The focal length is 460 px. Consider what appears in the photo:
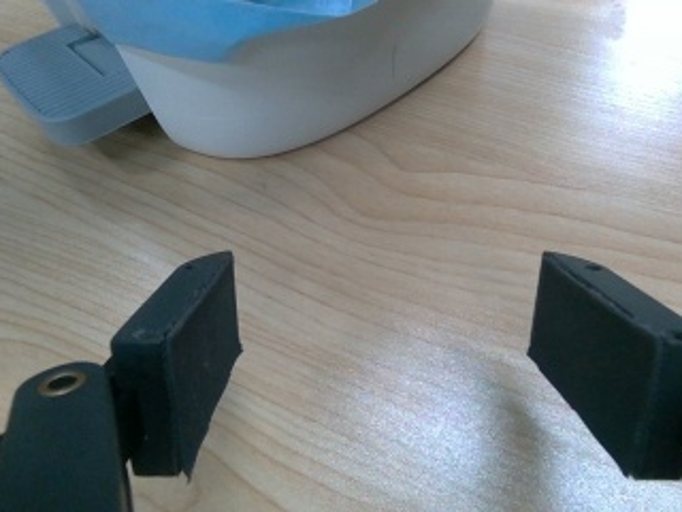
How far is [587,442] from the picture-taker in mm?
108

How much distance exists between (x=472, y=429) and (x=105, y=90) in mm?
156

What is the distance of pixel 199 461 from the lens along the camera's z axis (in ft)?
0.369

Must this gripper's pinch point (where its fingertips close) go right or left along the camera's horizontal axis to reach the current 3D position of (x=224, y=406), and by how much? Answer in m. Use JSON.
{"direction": "left", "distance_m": 0.040}

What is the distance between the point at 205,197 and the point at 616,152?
147mm

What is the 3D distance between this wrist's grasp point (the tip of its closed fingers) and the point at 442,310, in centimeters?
2.8

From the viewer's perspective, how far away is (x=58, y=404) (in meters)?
0.060

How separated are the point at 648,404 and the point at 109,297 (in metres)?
0.140

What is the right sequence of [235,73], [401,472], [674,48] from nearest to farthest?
1. [401,472]
2. [235,73]
3. [674,48]

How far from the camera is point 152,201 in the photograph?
0.166 metres

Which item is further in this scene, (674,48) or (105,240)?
(674,48)

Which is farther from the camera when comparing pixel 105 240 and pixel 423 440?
pixel 105 240

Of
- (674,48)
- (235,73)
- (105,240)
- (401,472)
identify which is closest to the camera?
(401,472)

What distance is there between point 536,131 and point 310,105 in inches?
3.33

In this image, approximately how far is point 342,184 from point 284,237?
2.9cm

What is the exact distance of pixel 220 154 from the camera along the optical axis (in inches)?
6.66

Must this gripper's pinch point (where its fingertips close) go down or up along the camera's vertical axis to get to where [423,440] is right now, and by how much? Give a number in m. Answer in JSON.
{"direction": "down", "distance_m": 0.036}

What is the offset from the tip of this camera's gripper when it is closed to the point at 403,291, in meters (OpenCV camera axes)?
(0.009, 0.002, 0.024)

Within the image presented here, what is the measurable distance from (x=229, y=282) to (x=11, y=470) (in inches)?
1.93

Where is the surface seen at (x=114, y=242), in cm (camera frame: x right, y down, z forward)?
(-7.7, -0.5, 15.6)

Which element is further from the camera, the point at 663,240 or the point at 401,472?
the point at 663,240

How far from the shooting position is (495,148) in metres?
0.168

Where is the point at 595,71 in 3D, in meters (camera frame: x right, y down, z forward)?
(0.105, -0.076, 0.189)

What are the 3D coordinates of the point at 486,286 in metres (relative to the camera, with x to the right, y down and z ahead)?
(0.043, 0.009, 0.135)

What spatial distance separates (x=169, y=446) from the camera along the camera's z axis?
2.71 inches

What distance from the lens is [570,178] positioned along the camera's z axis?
0.514 feet

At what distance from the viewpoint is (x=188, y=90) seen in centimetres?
14.3
